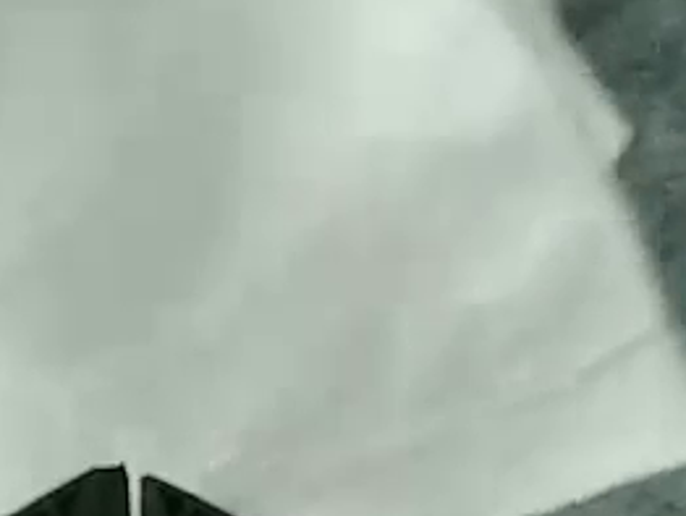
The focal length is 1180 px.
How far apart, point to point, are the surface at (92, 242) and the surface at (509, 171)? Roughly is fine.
Straight line: 6 cm.
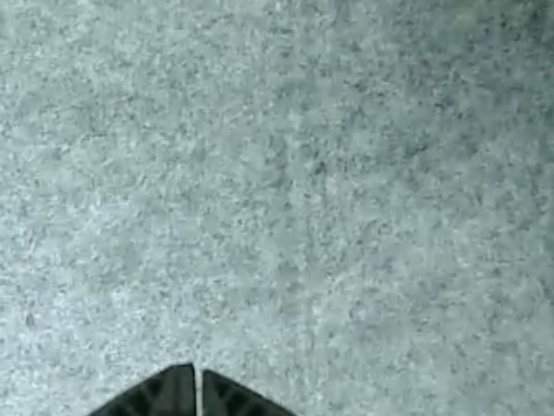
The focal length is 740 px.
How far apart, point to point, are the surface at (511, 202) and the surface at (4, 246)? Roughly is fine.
Straight line: 18 cm.
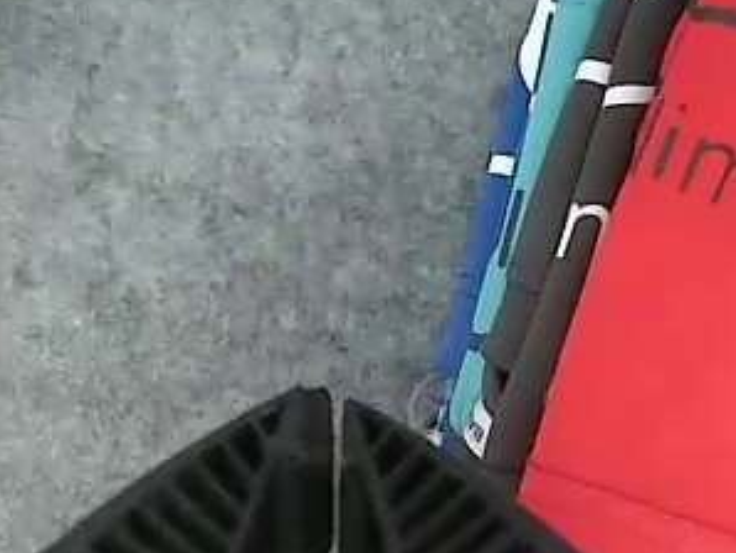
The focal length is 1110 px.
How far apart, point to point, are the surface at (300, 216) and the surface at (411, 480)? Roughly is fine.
Straight line: 16 cm.
